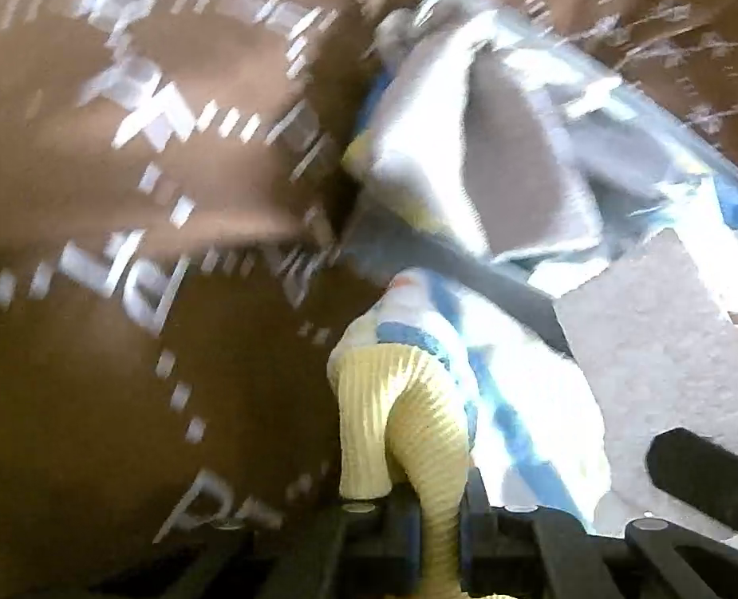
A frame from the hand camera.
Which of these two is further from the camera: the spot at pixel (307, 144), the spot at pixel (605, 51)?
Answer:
spot at pixel (605, 51)
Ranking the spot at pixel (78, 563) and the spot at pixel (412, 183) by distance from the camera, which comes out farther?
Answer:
spot at pixel (412, 183)
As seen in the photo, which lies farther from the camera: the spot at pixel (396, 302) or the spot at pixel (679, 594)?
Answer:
spot at pixel (396, 302)
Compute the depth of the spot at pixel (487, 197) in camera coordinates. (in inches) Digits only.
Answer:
9.5
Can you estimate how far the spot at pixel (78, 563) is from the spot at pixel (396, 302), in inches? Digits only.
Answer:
4.1
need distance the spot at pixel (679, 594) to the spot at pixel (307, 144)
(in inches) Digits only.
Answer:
7.6
